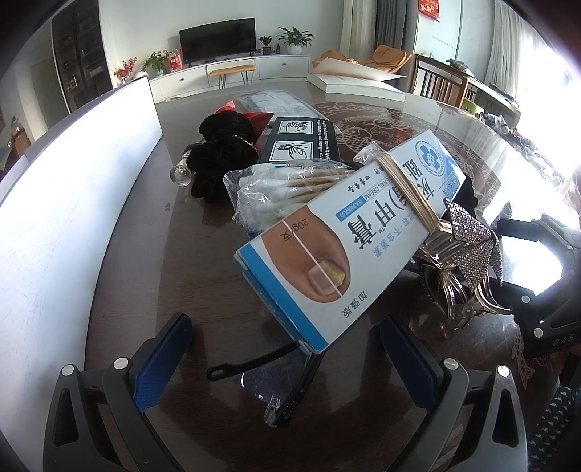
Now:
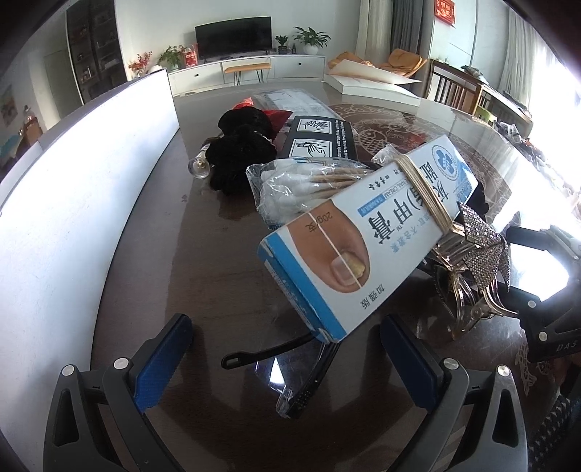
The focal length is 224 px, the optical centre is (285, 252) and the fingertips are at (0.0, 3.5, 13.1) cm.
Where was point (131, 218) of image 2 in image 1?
[116, 231]
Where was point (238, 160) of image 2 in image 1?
[219, 166]
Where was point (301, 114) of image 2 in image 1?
[283, 115]
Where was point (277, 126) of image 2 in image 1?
[259, 129]
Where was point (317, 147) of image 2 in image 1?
[298, 148]
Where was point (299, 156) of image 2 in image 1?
[279, 159]
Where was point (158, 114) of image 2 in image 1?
[140, 122]
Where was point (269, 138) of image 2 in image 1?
[250, 141]
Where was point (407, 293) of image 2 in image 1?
[397, 293]
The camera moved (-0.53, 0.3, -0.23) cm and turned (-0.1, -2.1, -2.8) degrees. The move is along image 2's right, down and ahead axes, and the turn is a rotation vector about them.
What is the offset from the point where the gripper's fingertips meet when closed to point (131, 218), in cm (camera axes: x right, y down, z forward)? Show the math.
In image 1: (116, 231)
Lens distortion: too large to triangulate
Estimated depth: about 16.3 cm
Right of the camera: about -13.5 cm
Down from the camera: about -3.0 cm
From the fingertips = (right, down, depth) - fingertips = (-13.5, -3.0, 16.3) - (0.0, 3.5, 13.1) = (-13.5, -6.5, 3.2) cm
Between the fingers? no
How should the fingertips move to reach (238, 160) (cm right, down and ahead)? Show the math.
In image 1: (219, 166)
Lens distortion: small
With the camera's turn undone = (219, 166) rotated by (0.1, 2.1, 2.8) degrees = (232, 163)
Shift in x = 232 - 238 = -6 px, too small to triangulate
Estimated depth: about 15.8 cm
Right of the camera: about -3.5 cm
Down from the camera: about -7.0 cm
From the fingertips = (right, down, depth) - fingertips = (-3.5, -7.0, 15.8) - (0.0, 3.5, 13.1) = (-3.5, -10.5, 2.7) cm
Between the fingers? no
